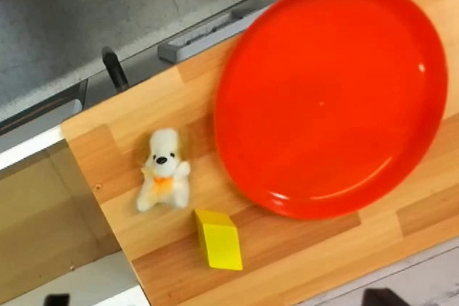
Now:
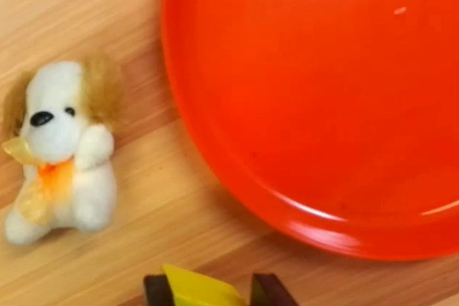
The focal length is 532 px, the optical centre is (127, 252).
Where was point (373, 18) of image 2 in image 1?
[308, 113]
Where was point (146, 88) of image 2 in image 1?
[202, 135]
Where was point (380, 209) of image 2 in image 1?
[307, 196]
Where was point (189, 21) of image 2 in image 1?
[226, 112]
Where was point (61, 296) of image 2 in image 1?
[155, 233]
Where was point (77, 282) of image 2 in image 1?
[163, 226]
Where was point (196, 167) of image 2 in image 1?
[224, 172]
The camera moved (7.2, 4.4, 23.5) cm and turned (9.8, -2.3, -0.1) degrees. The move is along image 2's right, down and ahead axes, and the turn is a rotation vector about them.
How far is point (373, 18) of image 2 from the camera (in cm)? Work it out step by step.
In image 1: (308, 113)
Lens distortion: small
Corrected for the turn = (308, 113) rotated by (-9.8, 2.3, 0.1) degrees = (327, 206)
Disparity in y = 206 - 18 = 188 px
Pixels from centre = 206 - 252 = -46 px
Depth = (focal length * move down - pixels from centre * move ahead) / disparity = (532 * 4.4 - (-46) * 23.5) / 188 = (2340.8 - (-1081)) / 188 = 3421.8 / 188 = 18.2 cm
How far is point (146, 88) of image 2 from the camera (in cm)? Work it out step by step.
In image 1: (202, 135)
Lens distortion: small
Corrected for the turn = (202, 135) rotated by (-9.8, 2.3, 0.1) degrees = (222, 228)
Disparity in y = 228 - 88 = 140 px
Pixels from centre = 228 - 252 = -24 px
Depth = (focal length * move down - pixels from centre * move ahead) / disparity = (532 * 4.4 - (-24) * 23.5) / 140 = (2340.8 - (-564)) / 140 = 2904.8 / 140 = 20.7 cm
